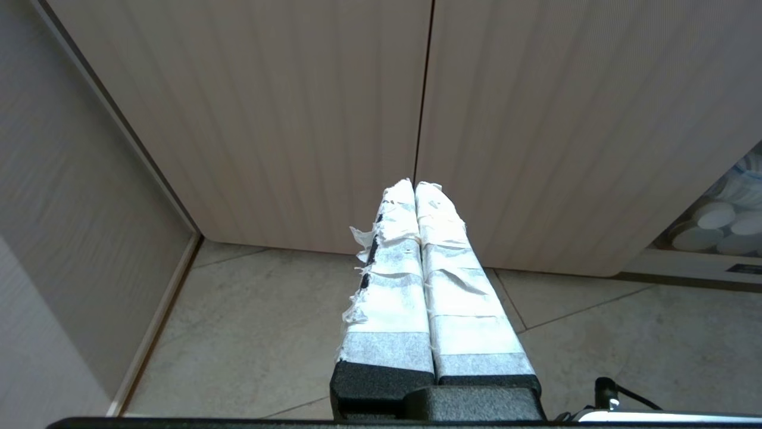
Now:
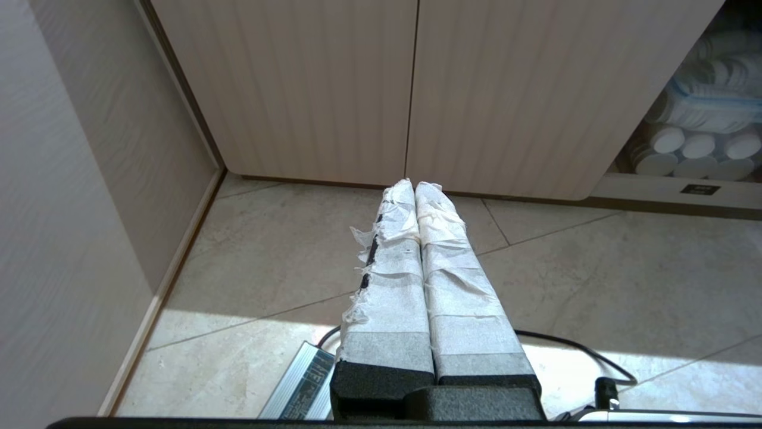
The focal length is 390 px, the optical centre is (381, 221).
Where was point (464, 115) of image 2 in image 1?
[478, 195]
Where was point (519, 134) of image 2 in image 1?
[542, 215]
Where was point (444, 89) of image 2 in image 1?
[455, 169]
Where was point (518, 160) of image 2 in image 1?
[539, 238]
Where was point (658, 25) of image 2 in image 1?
[729, 112]
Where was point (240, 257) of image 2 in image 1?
[217, 344]
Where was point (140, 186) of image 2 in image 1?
[92, 282]
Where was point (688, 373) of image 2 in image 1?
out of view
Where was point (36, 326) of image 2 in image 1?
out of view
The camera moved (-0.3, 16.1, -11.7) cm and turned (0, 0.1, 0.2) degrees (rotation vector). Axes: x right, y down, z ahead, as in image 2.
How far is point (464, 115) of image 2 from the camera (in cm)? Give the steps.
Same point in image 1: (478, 195)
Lens distortion: small
With the camera's turn undone = (478, 195) rotated by (0, -0.1, -0.2) degrees = (477, 195)
Shift in y = 195 - 115 = 80 px
Pixels from centre = 195 - 221 = -26 px
Depth = (focal length × move down - pixels from centre × move ahead) / shift = (390 × 16.1 - (-26) × (-11.7)) / 80 = (6279 - 304.2) / 80 = 5974.8 / 80 = 74.7 cm
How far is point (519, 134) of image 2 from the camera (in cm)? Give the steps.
Same point in image 1: (542, 215)
Lens distortion: small
With the camera's turn undone = (542, 215) rotated by (0, -0.1, -0.2) degrees = (541, 214)
Shift in y = 214 - 134 = 80 px
Pixels from centre = 214 - 221 = -7 px
Depth = (focal length × move down - pixels from centre × move ahead) / shift = (390 × 16.1 - (-7) × (-11.7)) / 80 = (6279 - 81.9) / 80 = 6197.1 / 80 = 77.5 cm
